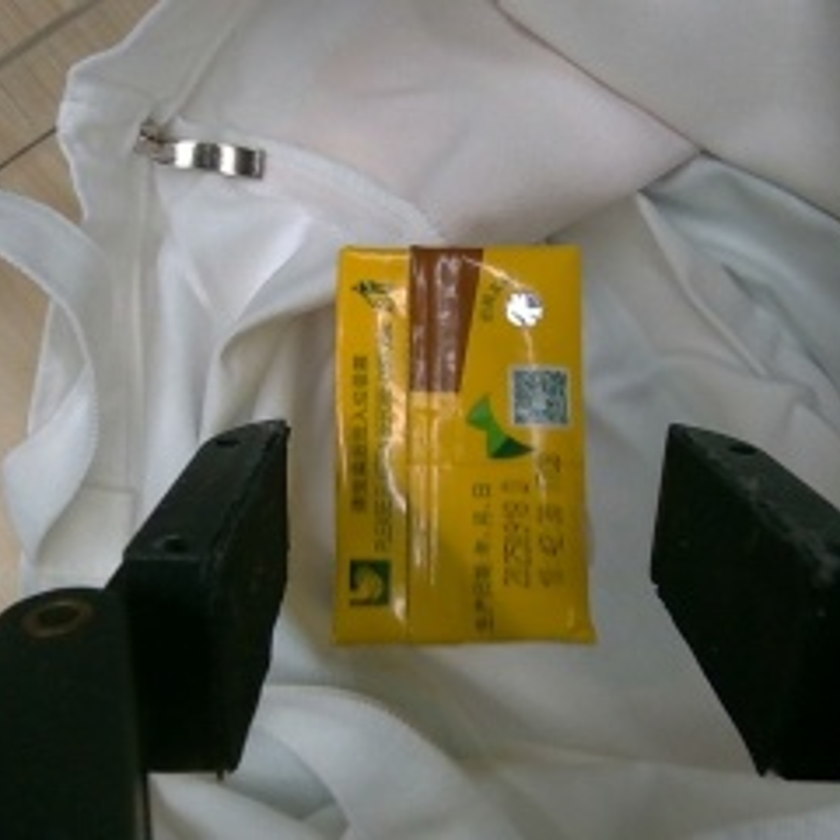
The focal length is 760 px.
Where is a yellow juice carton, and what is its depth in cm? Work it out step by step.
Pixel: (460, 442)
Endpoints: (457, 250), (463, 642)
Size in pixels = sqrt((463 - 457)^2 + (642 - 250)^2) = 392 px
Real size ≈ 6.0 cm
Distance = focal length * real size / size in pixels = 760 * 6.0 / 392 = 11.6 cm
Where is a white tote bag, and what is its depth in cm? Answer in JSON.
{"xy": [778, 211], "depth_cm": 19.9}
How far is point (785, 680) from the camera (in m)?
0.07
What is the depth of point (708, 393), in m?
0.22
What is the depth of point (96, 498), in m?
0.20
